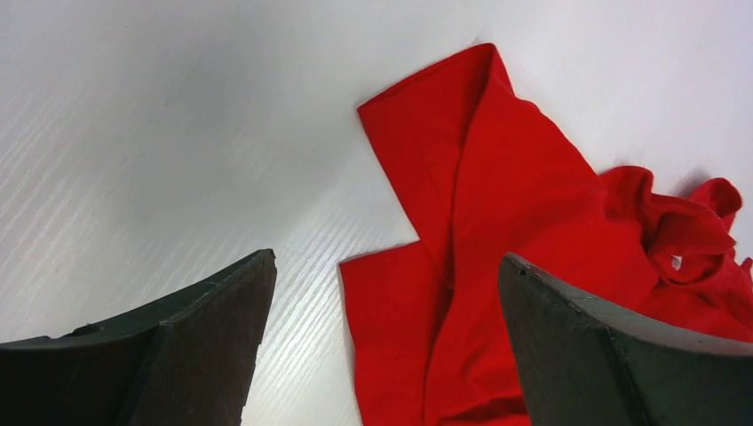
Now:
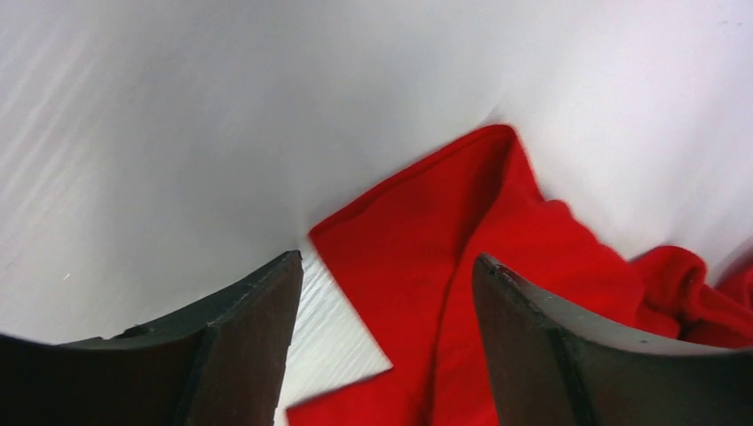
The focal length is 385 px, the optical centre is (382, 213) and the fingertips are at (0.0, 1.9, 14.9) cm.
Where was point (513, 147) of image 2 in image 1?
[494, 59]
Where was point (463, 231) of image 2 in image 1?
[463, 121]
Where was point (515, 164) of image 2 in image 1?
[496, 70]
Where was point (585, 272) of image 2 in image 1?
[560, 168]
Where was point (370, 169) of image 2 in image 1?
[394, 68]
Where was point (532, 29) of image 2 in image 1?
out of view
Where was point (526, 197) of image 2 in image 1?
[504, 94]
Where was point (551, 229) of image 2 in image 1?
[527, 120]
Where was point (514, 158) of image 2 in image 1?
[495, 66]
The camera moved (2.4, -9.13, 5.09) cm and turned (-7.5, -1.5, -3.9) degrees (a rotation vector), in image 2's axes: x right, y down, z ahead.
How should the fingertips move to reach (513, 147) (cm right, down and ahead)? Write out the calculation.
Same point in image 1: (494, 59)
Lens distortion: small
Without the rotation = (494, 59) rotated by (7.5, 1.5, 3.9) degrees = (525, 4)
Parallax in y = 4 - 147 = -143 px
Pixels from centre = 4 - 213 = -209 px
Depth = (focal length × move down - pixels from centre × move ahead) / parallax = (385 × (-9.13) - (-209) × 5.09) / (-143) = (-3515.05 - (-1063.81)) / (-143) = -2451.24 / (-143) = 17.1 cm
Right of the camera = (x - centre x) × depth / focal length = (513 - 382) × 17.1 / 385 = 5.8 cm
Down from the camera = (y - centre y) × depth / focal length = (147 - 213) × 17.1 / 385 = -2.9 cm
From the fingertips = (right, down, depth) - fingertips = (5.8, -2.9, 17.1) - (0.0, 1.9, 14.9) = (5.8, -4.8, 2.2) cm
Between the fingers? no
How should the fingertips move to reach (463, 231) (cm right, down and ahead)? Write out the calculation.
Same point in image 1: (463, 121)
Lens distortion: small
Without the rotation = (463, 121) rotated by (7.5, 1.5, 3.9) degrees = (485, 71)
Parallax in y = 71 - 231 = -160 px
Pixels from centre = 71 - 213 = -142 px
Depth = (focal length × move down - pixels from centre × move ahead) / parallax = (385 × (-9.13) - (-142) × 5.09) / (-160) = (-3515.05 - (-722.78)) / (-160) = -2792.27 / (-160) = 17.5 cm
Right of the camera = (x - centre x) × depth / focal length = (463 - 382) × 17.5 / 385 = 3.7 cm
Down from the camera = (y - centre y) × depth / focal length = (231 - 213) × 17.5 / 385 = 0.8 cm
From the fingertips = (right, down, depth) - fingertips = (3.7, 0.8, 17.5) - (0.0, 1.9, 14.9) = (3.7, -1.1, 2.6) cm
Between the fingers? no
